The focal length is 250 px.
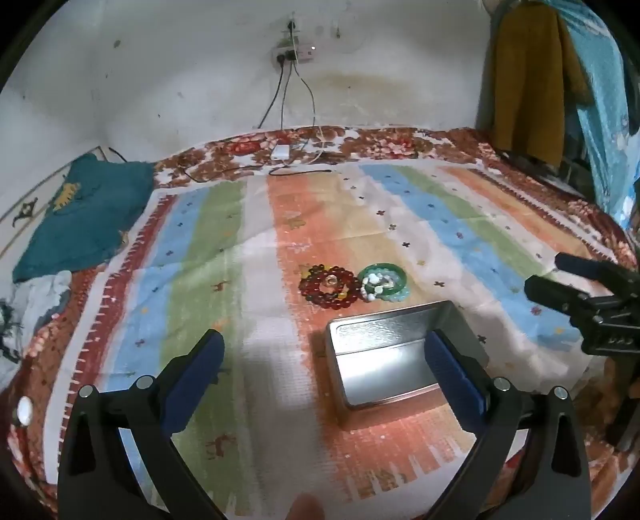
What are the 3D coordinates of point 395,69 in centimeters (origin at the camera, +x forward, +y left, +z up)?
(87.3, -34.2, 94.3)

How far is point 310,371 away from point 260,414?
75mm

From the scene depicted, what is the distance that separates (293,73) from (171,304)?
102.1 cm

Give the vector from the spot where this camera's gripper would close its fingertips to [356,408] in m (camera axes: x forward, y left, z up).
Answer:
(0.030, -0.024, -0.073)

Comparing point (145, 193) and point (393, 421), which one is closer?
point (393, 421)

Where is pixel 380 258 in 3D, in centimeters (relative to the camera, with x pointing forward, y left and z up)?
(41.2, -9.5, 1.1)

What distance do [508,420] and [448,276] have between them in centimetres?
36.0

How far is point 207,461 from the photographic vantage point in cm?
15.5

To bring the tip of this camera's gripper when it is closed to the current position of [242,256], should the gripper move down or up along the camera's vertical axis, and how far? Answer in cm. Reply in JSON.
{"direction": "up", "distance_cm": 4.9}

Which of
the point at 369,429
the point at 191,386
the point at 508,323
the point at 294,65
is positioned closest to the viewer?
the point at 191,386

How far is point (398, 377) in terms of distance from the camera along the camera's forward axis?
0.24m

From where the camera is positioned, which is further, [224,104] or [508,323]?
[224,104]

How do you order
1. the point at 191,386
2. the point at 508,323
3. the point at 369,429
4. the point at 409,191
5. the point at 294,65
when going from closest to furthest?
the point at 191,386 → the point at 369,429 → the point at 508,323 → the point at 409,191 → the point at 294,65

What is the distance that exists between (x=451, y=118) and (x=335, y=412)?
1.48m

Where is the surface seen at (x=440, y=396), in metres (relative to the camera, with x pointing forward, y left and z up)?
(0.186, -0.107, -0.122)

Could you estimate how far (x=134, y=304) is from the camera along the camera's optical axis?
32.0 centimetres

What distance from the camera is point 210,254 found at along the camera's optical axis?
1.384 ft

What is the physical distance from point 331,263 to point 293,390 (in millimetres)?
219

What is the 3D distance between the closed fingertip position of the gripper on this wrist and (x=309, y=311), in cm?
19.7

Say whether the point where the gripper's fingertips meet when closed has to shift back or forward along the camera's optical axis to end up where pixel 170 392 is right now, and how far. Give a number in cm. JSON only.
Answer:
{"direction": "back", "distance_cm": 7.1}

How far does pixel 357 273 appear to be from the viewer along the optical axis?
0.38m

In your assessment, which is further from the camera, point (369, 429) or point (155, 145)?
point (155, 145)

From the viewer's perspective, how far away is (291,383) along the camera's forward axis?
241mm

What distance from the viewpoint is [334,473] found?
0.523 ft

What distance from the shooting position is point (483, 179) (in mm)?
800

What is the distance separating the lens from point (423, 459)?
16.1 cm

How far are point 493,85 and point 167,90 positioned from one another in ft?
5.79
